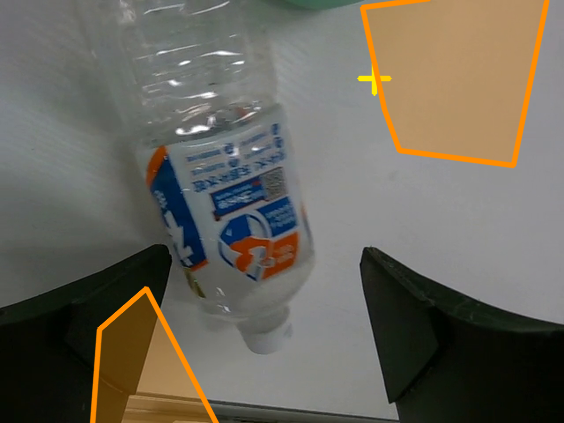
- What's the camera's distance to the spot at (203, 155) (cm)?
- ~12.6 cm.
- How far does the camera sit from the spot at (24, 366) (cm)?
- ~6.6 cm.
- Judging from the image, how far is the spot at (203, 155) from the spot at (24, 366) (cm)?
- ~8.2 cm.
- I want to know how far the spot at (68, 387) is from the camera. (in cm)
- ~8.0 cm.
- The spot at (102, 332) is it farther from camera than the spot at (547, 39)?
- No.
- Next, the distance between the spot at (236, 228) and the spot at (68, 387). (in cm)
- ~7.7 cm.
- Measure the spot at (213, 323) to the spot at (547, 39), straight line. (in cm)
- ~34.4 cm.
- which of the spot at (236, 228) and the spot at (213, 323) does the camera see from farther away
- The spot at (213, 323).
